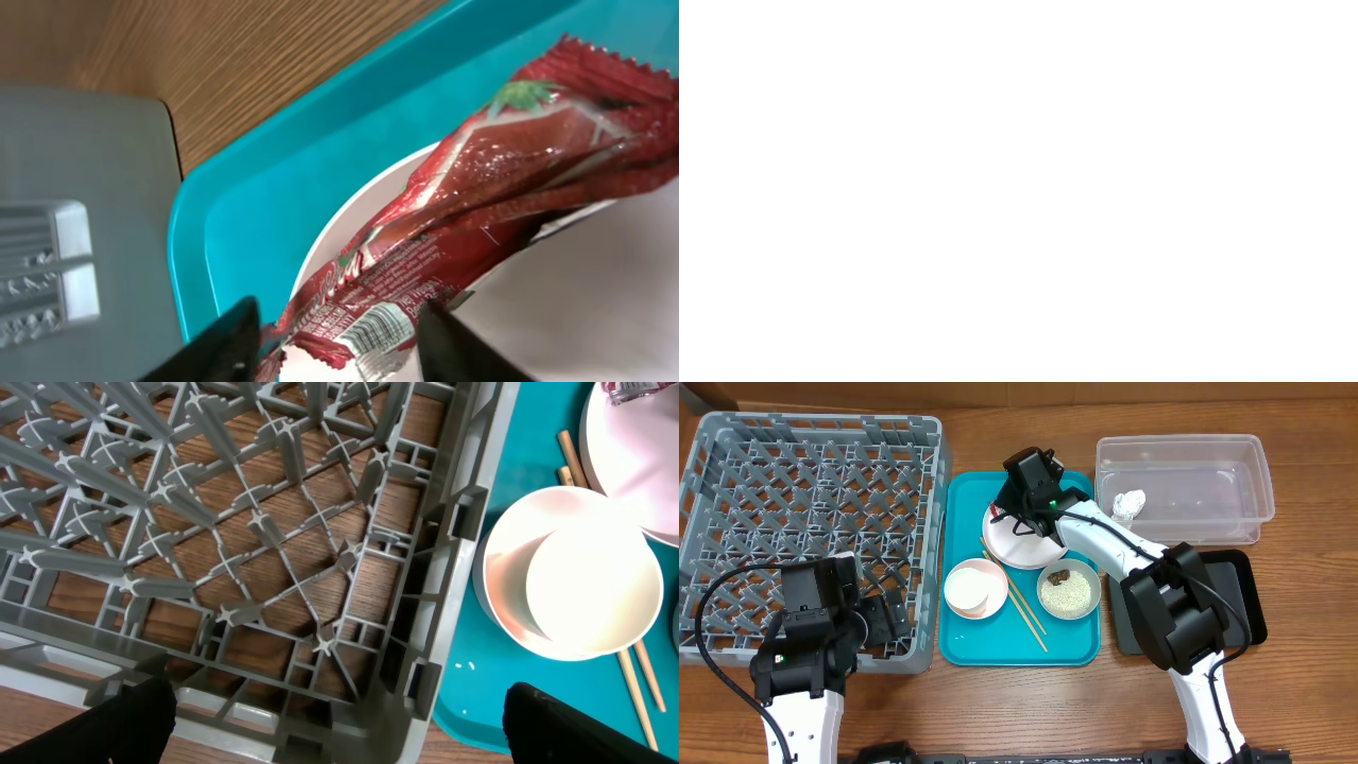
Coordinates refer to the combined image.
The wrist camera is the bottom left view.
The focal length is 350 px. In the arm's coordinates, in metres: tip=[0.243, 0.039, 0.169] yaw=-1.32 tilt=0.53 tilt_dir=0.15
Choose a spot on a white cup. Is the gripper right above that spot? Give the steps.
White cup: at (588, 598)
Going straight down, the gripper lands at: (326, 638)
Gap right in the picture ≈ 0.147 m
Gap up in the picture ≈ 0.027 m
Picture right, in the arm's axes = (cos(yaw), sin(yaw)) = (cos(-1.32), sin(-1.32)) = (0.248, -0.969)
Picture up, in the arm's axes = (-sin(yaw), cos(yaw)) = (0.969, 0.248)
Move = gap right × picture right + gap up × picture up = 0.147 × (0.248, -0.969) + 0.027 × (0.969, 0.248) = (0.063, -0.136) m
Target = tip + move = (0.243, 0.039) + (0.063, -0.136) = (0.306, -0.097) m
Length of the move = √(0.063² + (-0.136)²) = 0.150 m
Lined up (within 0.02 m)? 0.150 ≥ 0.02, so no
